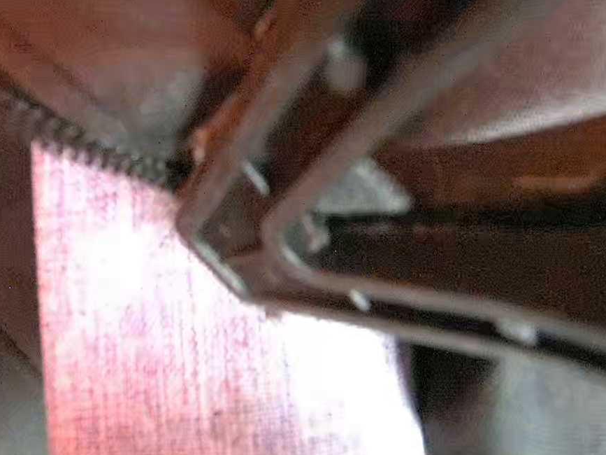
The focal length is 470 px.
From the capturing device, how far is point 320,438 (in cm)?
7.1

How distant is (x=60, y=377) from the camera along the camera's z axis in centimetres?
6.6

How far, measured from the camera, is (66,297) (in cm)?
6.7

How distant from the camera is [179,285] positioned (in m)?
0.069

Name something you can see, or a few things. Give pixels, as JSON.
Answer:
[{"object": "zipper", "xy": [84, 137]}]

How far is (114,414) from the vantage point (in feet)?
0.219

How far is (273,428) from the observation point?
70 millimetres
